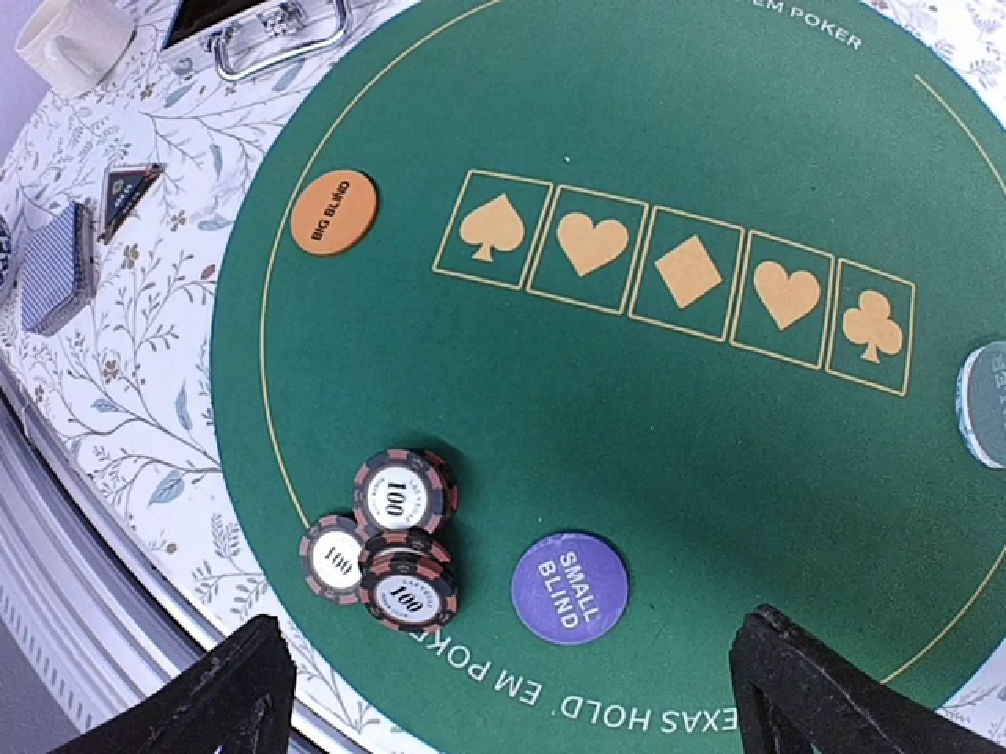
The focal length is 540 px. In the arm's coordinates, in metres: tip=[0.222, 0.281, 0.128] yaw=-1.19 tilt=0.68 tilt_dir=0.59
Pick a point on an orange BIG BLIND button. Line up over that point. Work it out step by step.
Orange BIG BLIND button: pixel (337, 208)
Going straight down, the gripper lands at: (559, 566)
Offset right in the image ≈ -0.104 m
Offset up in the image ≈ 0.171 m
Image right, in the arm's axes = (cos(yaw), sin(yaw)) = (cos(-1.19), sin(-1.19)) = (0.372, -0.928)
Image up, in the arm's axes = (-sin(yaw), cos(yaw)) = (0.928, 0.372)
Move = offset right × image right + offset up × image up = -0.104 × (0.372, -0.928) + 0.171 × (0.928, 0.372) = (0.120, 0.160) m
Target = tip + move = (0.222, 0.281) + (0.120, 0.160) = (0.342, 0.441) m
Distance to move = √(0.120² + 0.160²) = 0.200 m
Lined up before the move (within 0.02 m)? 0.200 ≥ 0.02, so no
